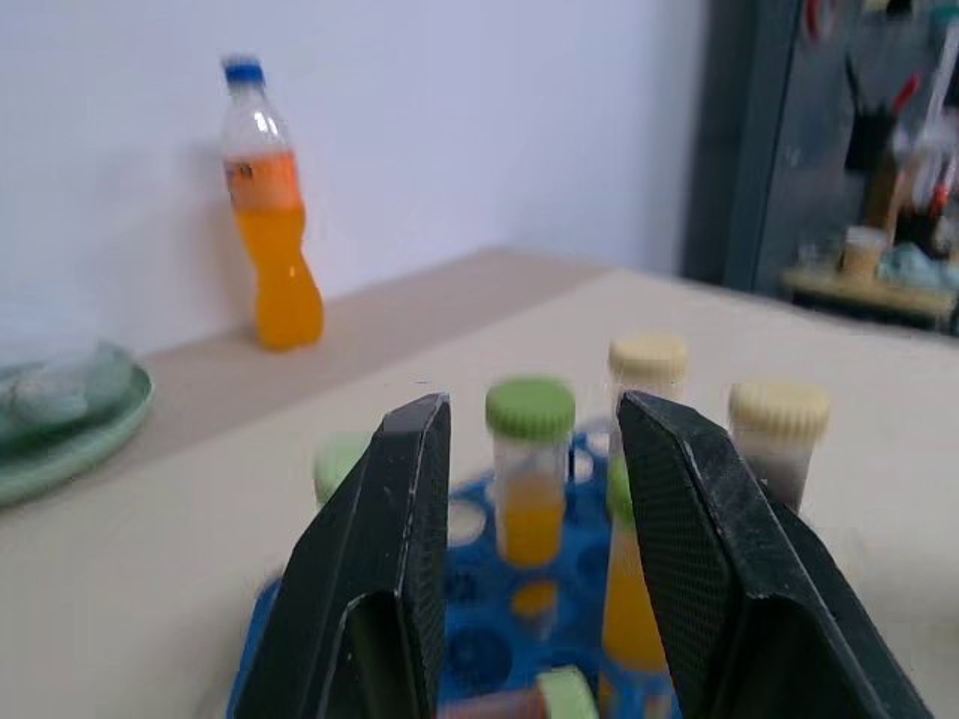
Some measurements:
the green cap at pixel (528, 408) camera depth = 21.4 cm
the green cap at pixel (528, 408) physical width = 3.2 cm
